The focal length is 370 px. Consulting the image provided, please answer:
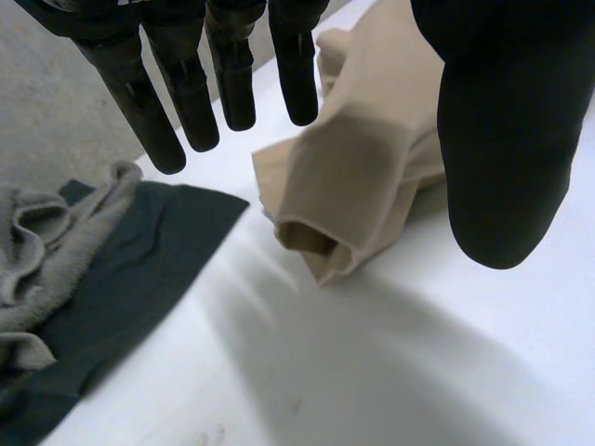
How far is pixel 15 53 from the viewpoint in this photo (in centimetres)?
50.9

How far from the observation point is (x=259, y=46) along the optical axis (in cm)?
68.8

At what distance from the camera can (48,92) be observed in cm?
54.4

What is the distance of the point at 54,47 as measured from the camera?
20.85 inches

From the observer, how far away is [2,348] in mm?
254
